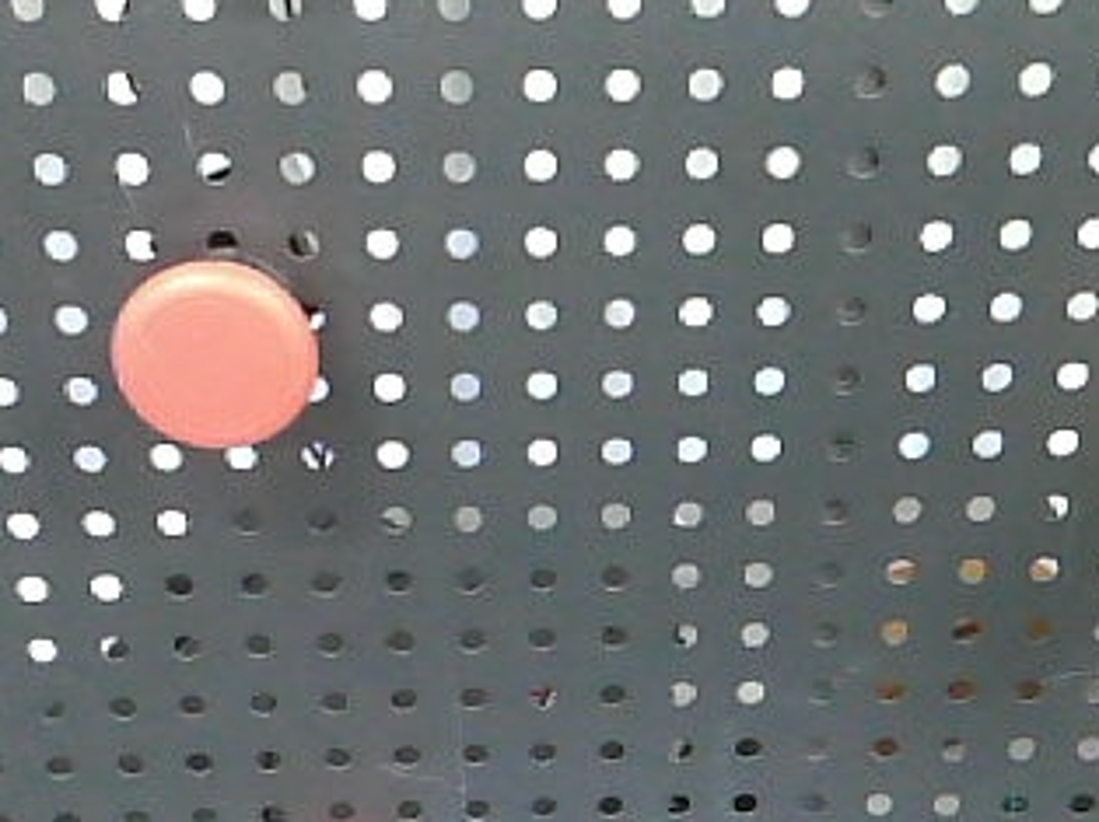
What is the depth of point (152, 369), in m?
0.326
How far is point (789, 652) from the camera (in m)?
0.389
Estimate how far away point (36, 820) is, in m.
0.403
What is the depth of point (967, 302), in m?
0.349
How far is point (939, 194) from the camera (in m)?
0.340
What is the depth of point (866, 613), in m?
0.383
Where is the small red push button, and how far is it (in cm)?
(211, 355), 32.6 cm
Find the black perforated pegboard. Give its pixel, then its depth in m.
(719, 463), 0.366 m
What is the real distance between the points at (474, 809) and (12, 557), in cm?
12.1
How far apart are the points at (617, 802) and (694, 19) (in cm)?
18.3
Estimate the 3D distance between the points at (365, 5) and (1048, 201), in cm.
13.9
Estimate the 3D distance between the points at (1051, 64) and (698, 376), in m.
0.092
